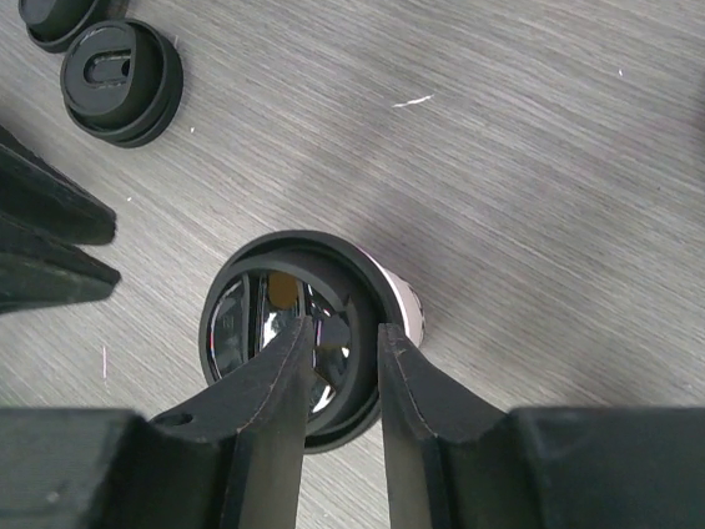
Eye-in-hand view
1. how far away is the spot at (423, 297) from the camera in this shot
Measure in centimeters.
29.2 centimeters
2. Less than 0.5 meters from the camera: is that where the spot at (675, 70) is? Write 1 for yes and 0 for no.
1
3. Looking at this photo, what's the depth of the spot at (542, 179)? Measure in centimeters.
27.3 centimeters
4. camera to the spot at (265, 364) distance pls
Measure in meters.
0.105 meters
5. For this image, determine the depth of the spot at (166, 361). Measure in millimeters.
351 millimeters
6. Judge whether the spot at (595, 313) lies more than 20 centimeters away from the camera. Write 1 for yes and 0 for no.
1
